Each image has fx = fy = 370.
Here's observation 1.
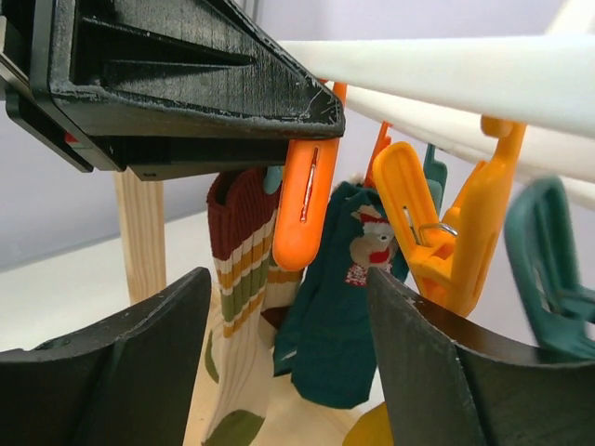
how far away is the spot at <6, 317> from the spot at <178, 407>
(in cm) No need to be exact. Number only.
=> 59
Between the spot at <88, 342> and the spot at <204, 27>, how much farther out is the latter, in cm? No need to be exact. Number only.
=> 4
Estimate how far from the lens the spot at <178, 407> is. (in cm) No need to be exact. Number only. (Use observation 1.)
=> 11
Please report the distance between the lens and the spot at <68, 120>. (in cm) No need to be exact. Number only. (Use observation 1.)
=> 10
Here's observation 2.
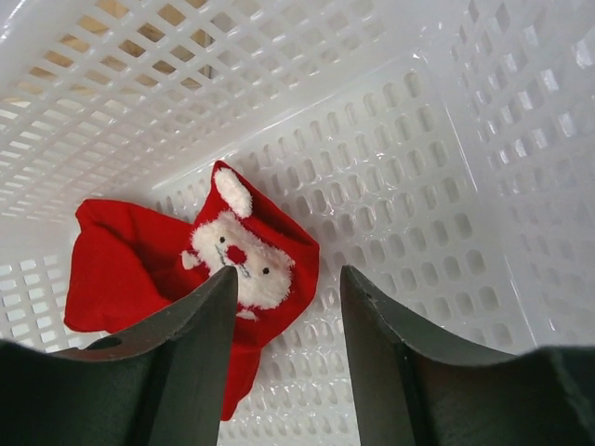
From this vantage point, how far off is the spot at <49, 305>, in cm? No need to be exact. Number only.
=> 25
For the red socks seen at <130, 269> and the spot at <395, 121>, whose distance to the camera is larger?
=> red socks seen at <130, 269>
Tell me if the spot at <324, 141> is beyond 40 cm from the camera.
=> No
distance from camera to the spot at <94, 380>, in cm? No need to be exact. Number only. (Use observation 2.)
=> 4
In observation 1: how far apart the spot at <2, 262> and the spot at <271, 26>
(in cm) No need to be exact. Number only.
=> 63
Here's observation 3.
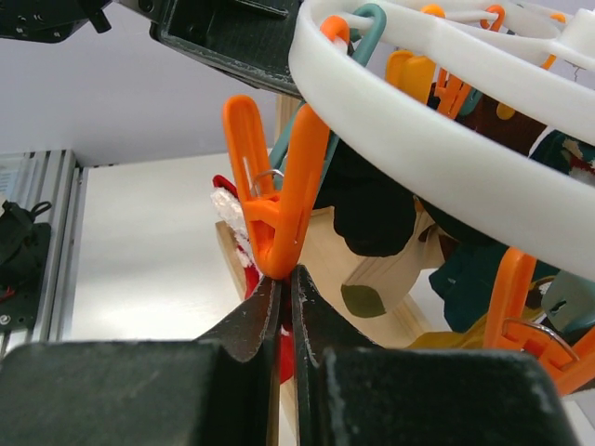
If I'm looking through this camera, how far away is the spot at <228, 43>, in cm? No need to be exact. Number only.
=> 15
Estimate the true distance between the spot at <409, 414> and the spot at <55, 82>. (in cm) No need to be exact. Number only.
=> 83
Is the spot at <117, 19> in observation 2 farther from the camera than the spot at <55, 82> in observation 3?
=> No
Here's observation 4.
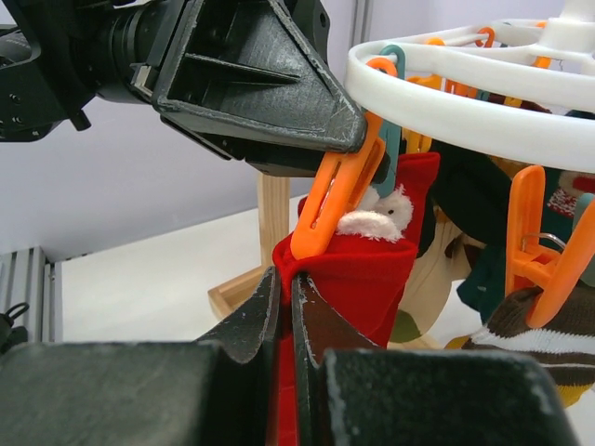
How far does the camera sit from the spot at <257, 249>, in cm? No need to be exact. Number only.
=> 75
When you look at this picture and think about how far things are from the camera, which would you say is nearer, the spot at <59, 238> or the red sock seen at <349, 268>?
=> red sock seen at <349, 268>
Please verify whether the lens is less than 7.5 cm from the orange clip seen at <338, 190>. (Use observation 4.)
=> No
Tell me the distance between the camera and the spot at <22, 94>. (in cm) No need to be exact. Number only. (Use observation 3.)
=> 67
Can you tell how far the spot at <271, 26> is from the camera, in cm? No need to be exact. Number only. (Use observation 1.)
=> 65
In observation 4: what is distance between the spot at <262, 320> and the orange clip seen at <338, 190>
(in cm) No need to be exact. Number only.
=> 6
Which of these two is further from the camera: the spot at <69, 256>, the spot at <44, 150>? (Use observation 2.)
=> spot at <69, 256>
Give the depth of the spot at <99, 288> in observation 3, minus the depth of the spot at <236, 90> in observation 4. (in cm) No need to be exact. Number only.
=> 43
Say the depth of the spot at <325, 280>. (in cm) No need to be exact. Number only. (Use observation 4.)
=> 14
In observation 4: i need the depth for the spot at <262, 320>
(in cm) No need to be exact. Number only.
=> 9
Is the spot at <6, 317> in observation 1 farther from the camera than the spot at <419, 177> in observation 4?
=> Yes
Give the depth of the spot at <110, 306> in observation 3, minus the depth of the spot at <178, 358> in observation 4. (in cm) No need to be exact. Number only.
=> 53
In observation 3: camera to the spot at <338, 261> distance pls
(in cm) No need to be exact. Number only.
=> 65
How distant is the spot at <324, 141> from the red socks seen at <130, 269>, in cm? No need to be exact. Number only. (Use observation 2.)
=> 13
